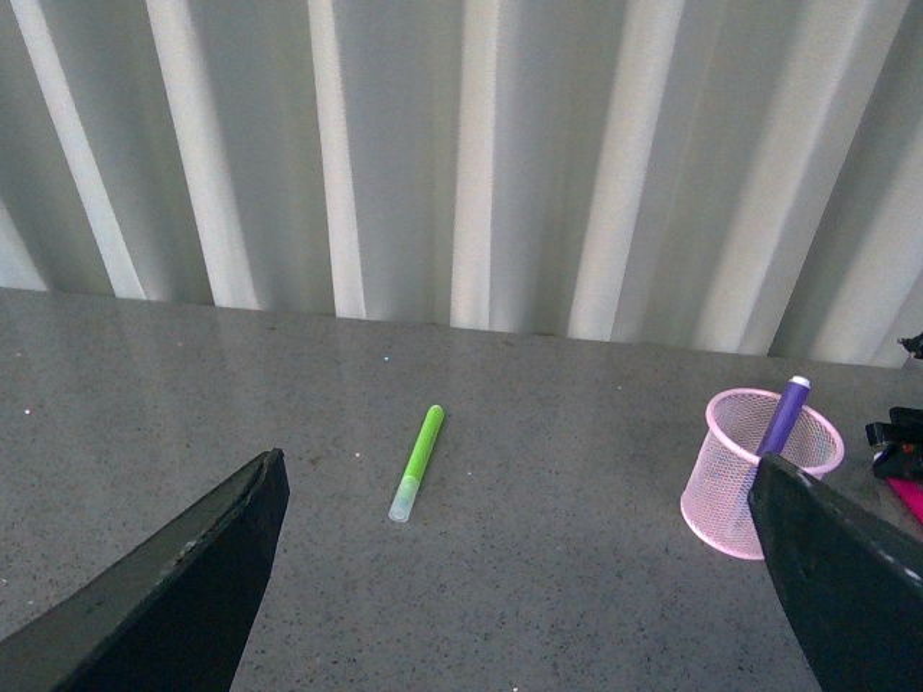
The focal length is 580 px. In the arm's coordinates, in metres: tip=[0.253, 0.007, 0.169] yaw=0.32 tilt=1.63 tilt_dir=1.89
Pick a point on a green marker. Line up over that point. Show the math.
Green marker: pixel (398, 512)
Where the gripper would land: below the image
Offset right in the image ≈ -0.049 m
Offset up in the image ≈ 0.260 m
Image right, in the arm's axes = (cos(yaw), sin(yaw)) = (cos(0.32), sin(0.32)) = (0.949, 0.315)
Image up, in the arm's axes = (-sin(yaw), cos(yaw)) = (-0.315, 0.949)
Move = offset right × image right + offset up × image up = -0.049 × (0.949, 0.315) + 0.260 × (-0.315, 0.949) = (-0.128, 0.231) m
New position = tip + move = (0.253, 0.007) + (-0.128, 0.231) = (0.125, 0.238) m
Distance to move = √((-0.128)² + 0.231²) = 0.264 m
Lined up to begin with (within 0.02 m)? 0.264 ≥ 0.02, so no
